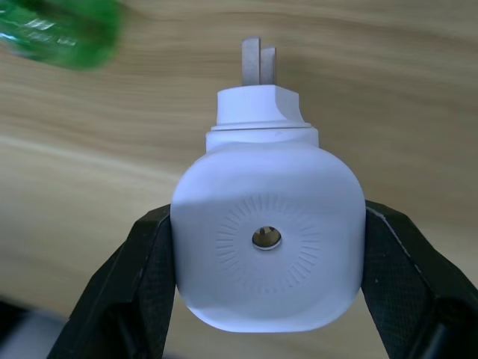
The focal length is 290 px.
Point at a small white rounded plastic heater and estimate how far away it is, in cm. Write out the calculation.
Position in the image: (267, 239)
Edges: (268, 48), (268, 331)
Span in the image = 331 − 48 = 283 px
Physical span ≈ 8.6 cm
Depth = focal length × physical span ÷ span in the image = 290 × 8.6 ÷ 283 = 8.8 cm
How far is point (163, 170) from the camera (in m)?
0.14
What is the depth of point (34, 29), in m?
0.11
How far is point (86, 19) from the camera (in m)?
0.11
